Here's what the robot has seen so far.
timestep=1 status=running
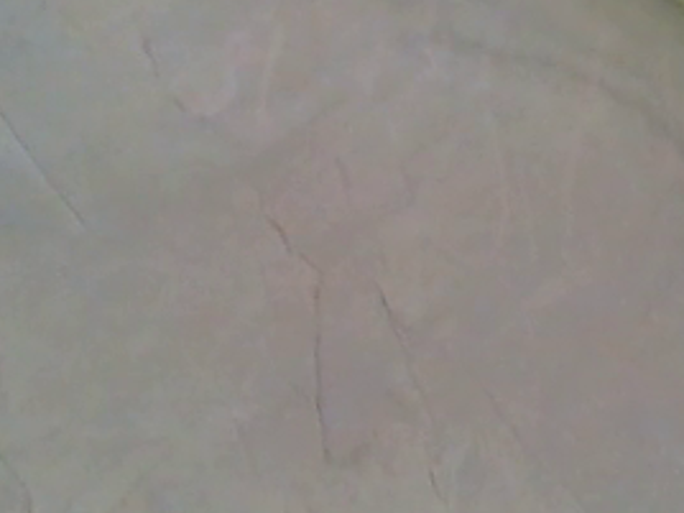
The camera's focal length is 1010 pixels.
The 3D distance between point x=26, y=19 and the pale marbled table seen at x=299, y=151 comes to 13.7 cm.
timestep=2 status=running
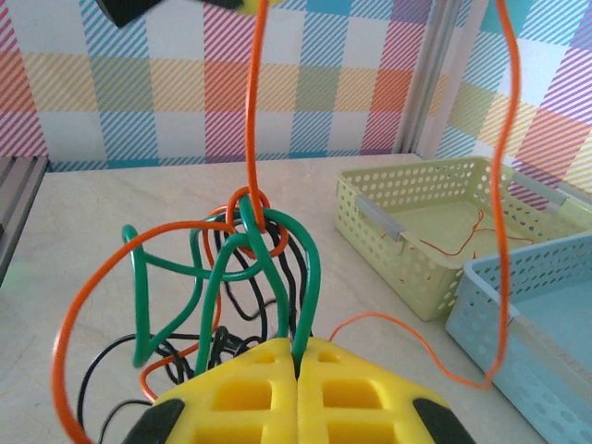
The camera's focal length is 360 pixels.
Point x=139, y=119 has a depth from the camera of 62.5 cm.
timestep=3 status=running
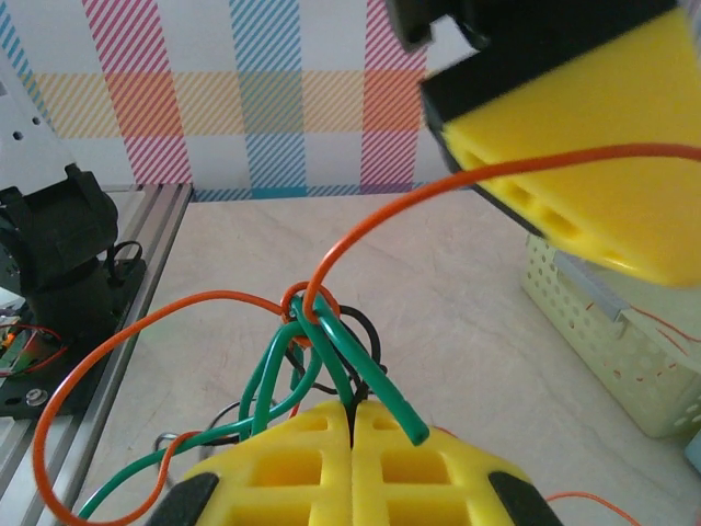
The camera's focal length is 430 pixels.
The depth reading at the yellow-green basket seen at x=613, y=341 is 33.1 cm.
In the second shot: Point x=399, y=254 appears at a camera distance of 38.8 cm.
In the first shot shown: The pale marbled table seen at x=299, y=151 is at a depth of 31.6 cm.
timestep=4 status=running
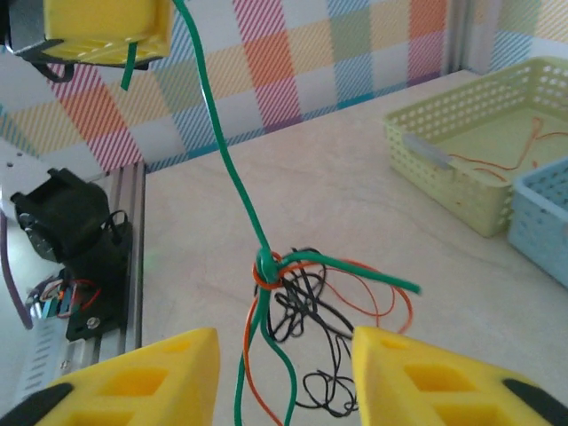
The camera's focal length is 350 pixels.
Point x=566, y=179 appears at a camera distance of 35.6 cm.
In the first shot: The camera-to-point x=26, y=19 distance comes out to 38.6 cm.
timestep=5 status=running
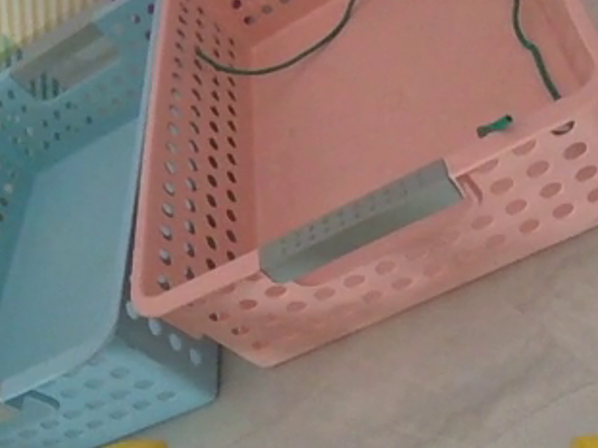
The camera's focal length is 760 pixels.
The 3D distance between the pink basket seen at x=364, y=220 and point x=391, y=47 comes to 21.0 cm.
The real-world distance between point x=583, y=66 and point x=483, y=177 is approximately 6.5 cm.
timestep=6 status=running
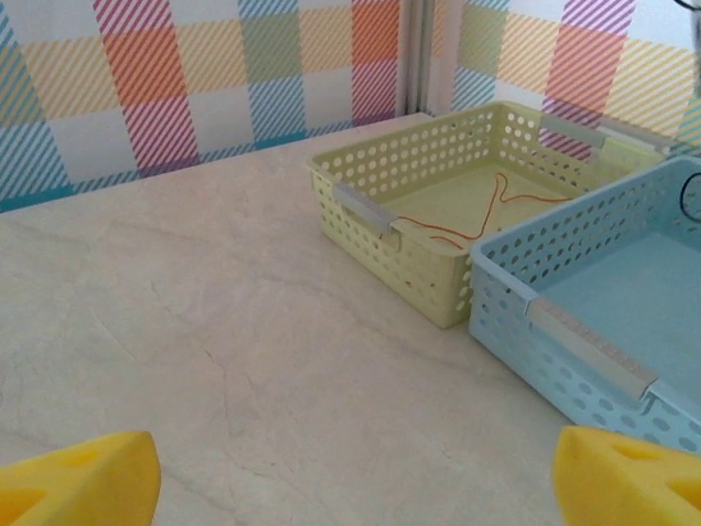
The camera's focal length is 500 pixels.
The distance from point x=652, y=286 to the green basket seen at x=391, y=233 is 24.6 cm.
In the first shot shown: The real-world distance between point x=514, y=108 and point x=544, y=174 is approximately 3.3 cm.
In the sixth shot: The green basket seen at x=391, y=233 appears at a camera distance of 39.8 cm.
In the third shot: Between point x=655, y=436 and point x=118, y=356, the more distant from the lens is point x=118, y=356.
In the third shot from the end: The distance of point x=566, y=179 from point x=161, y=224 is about 51.8 cm.
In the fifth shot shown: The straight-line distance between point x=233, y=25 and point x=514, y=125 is 31.7 cm.
